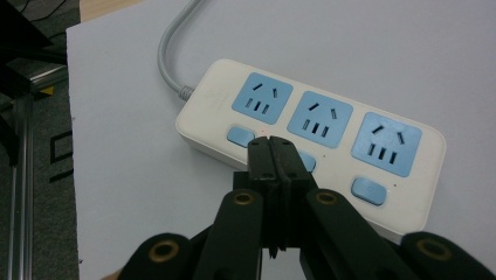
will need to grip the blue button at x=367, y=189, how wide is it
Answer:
I'd put it at 1.1 cm.
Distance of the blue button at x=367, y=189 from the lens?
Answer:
14.3 cm or so.
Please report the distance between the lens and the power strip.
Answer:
About 15.3 cm.
